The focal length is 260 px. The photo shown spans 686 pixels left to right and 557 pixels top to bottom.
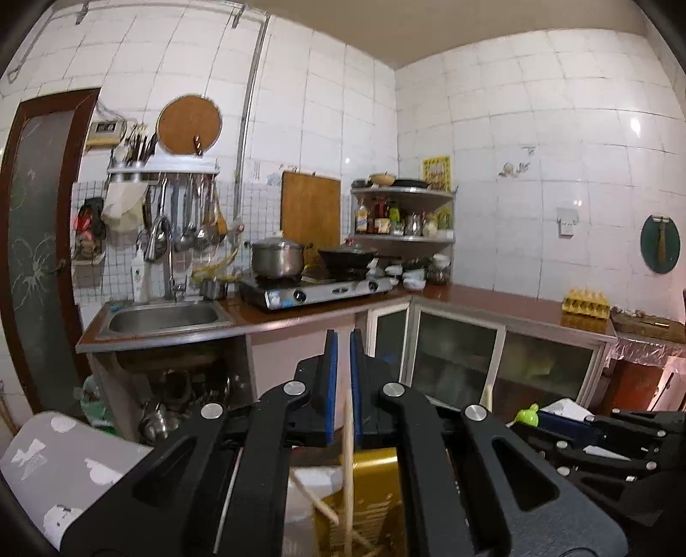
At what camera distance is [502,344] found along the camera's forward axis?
101.6 cm

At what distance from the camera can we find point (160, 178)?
3.196 ft

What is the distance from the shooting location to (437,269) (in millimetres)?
1764

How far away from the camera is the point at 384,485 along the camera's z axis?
14.4cm

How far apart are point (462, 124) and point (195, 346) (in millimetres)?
2111

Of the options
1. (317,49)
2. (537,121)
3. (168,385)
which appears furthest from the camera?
(317,49)

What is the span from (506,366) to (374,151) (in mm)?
1745

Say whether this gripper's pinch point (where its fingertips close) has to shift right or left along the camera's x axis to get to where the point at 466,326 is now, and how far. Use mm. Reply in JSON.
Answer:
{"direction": "right", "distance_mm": 606}

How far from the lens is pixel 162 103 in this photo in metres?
0.932

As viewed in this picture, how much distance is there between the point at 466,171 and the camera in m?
1.645

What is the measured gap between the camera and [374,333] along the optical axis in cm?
126.7

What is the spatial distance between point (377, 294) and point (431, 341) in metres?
0.405

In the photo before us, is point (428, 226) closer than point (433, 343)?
No

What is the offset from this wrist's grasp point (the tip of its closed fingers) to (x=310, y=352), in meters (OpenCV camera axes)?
(-0.139, 0.306, 0.960)

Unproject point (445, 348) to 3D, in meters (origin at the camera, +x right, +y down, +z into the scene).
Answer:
(0.547, 0.400, 1.297)

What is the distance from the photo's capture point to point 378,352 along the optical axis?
133.0cm

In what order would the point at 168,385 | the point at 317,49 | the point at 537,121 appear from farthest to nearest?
the point at 317,49, the point at 537,121, the point at 168,385

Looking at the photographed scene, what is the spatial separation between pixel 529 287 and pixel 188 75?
240.0cm

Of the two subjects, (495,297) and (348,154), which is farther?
(348,154)

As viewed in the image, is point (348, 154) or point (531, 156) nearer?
point (531, 156)

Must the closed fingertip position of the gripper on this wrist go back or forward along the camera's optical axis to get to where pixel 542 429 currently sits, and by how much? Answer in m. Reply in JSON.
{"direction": "back", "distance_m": 0.026}

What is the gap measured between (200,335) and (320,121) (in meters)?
1.515

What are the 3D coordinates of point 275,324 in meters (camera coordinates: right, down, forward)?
(-0.239, 0.181, 0.905)

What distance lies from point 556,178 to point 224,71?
2091 millimetres

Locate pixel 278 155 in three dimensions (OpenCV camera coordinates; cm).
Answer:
(-38.5, -69.7, 143.6)

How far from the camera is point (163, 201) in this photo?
1004mm

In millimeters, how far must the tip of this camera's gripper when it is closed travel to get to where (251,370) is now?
894
